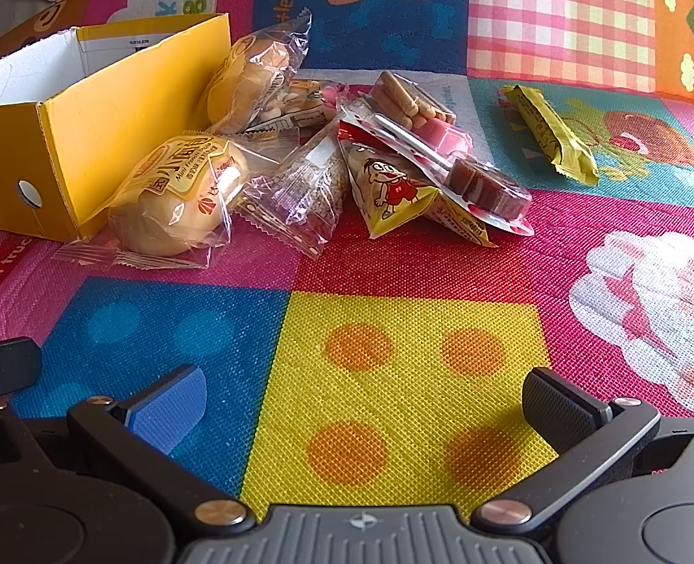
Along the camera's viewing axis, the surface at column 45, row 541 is 4.6 centimetres out.
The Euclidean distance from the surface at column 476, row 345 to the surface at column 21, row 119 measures 21.6 centimetres.
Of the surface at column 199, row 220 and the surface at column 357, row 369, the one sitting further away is the surface at column 199, row 220.
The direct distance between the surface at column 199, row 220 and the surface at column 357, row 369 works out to 9.3 centimetres.
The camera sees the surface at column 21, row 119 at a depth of 17.5 centimetres.
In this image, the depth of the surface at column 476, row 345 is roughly 17.1 centimetres.
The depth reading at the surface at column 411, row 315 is 18.4 centimetres.
